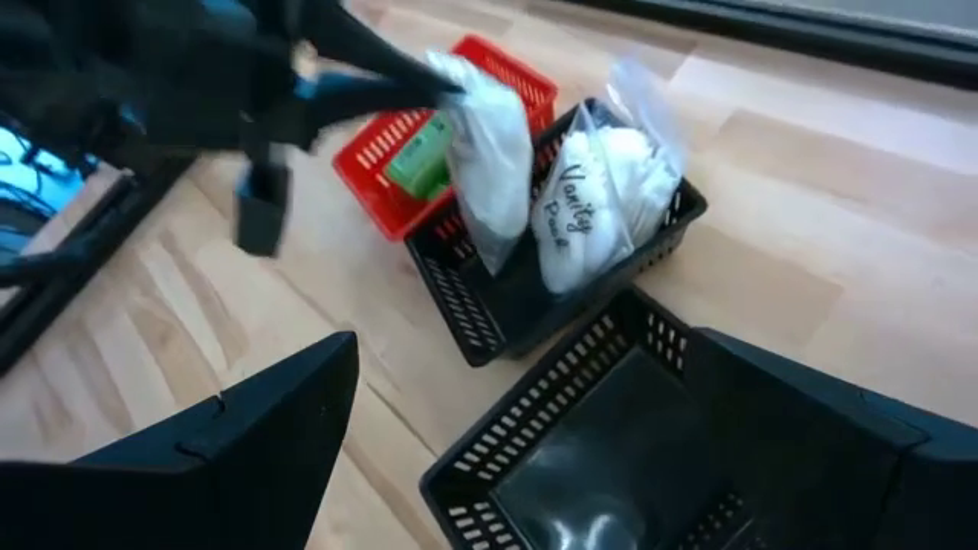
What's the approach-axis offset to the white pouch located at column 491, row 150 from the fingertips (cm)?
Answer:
14.9 cm
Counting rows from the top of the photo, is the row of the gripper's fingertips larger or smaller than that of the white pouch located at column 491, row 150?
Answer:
larger
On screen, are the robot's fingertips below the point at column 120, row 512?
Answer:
no
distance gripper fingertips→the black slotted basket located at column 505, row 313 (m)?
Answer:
0.230 m
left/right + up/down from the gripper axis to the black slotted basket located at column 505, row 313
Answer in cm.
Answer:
0.1 cm right, 9.0 cm down
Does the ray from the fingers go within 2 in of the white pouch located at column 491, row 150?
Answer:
yes
